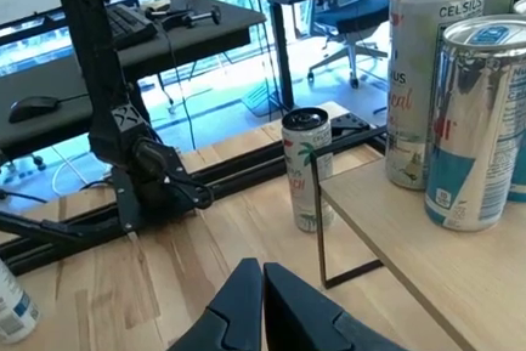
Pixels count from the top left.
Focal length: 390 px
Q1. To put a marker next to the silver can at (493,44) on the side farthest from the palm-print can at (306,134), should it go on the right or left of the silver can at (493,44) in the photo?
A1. Right

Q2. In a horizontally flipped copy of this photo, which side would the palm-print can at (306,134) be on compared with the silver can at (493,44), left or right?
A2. Right

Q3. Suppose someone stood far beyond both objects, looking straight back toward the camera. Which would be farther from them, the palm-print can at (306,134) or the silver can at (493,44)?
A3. The silver can

